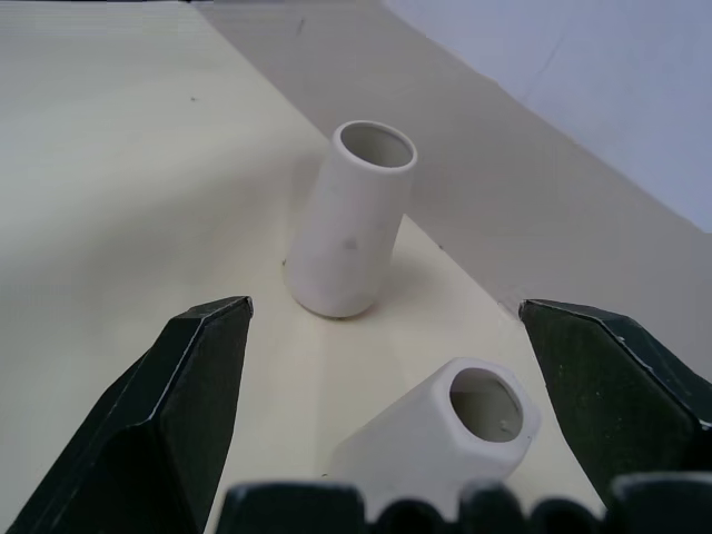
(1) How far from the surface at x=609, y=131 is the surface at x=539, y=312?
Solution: Around 65.4 centimeters.
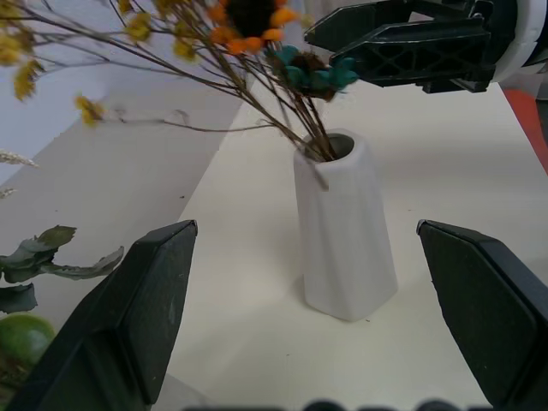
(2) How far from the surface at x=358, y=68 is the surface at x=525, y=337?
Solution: Around 12.4 centimeters.
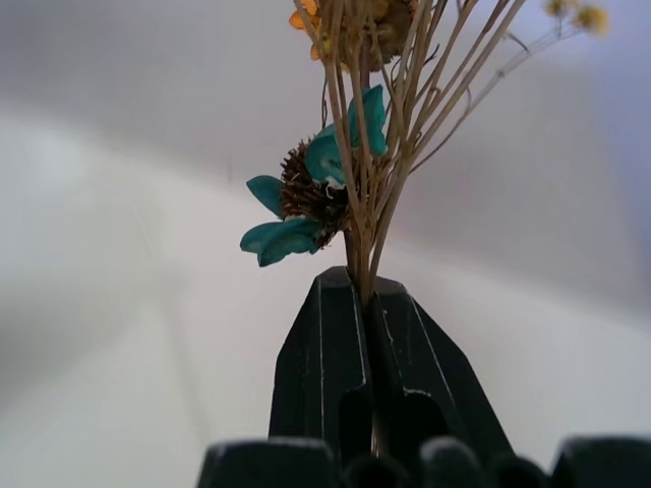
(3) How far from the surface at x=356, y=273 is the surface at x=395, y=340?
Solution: Around 2.2 centimeters.
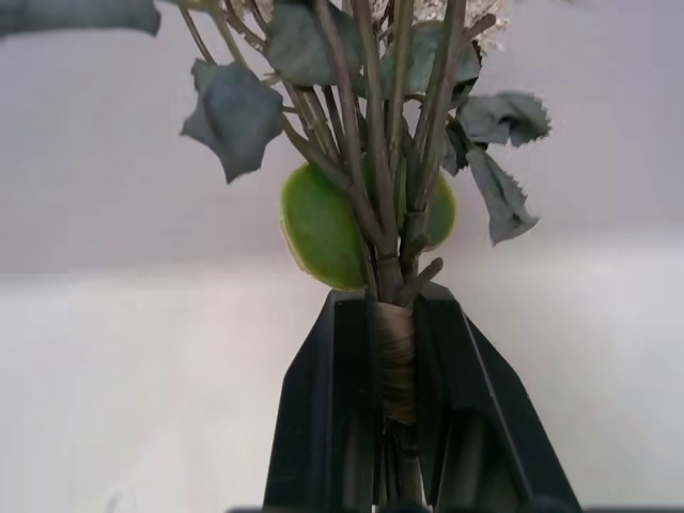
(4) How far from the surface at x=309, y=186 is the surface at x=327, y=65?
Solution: Around 2.5 centimeters.
